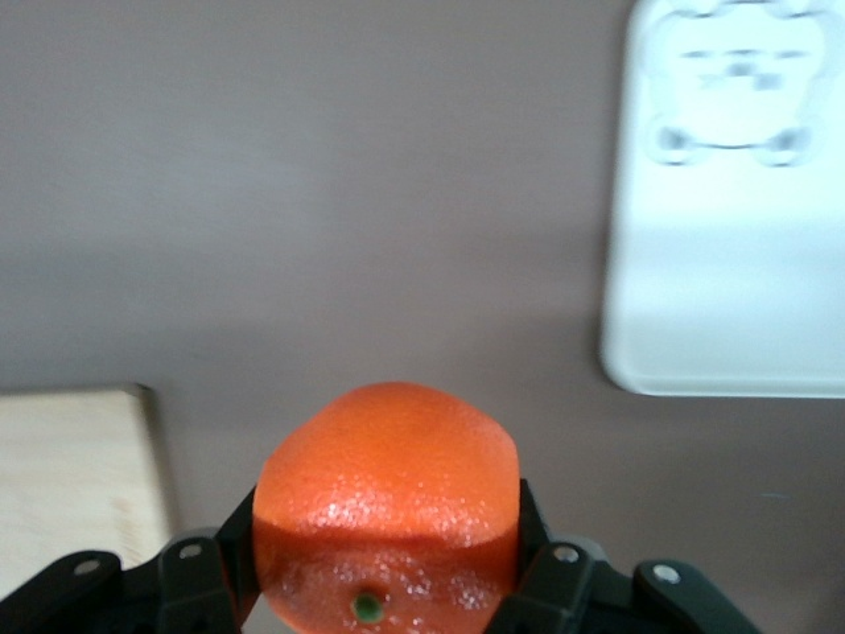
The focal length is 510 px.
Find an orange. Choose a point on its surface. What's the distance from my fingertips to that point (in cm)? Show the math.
Where the fingertips would meet: at (394, 516), depth ≈ 16.4 cm
Orange: at (386, 507), depth ≈ 11.4 cm
Forward = object depth - fingertip depth = 11.4 - 16.4 = -5.0 cm
Right of the fingertips ≈ 0.1 cm
Down from the fingertips ≈ -2.1 cm
Total distance = √(forward² + right² + down²) = √((-5.0)² + 0.1² + (-2.1)²) = 5.4 cm
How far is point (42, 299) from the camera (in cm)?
36.4
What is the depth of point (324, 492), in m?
0.118
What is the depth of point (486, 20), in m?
0.318
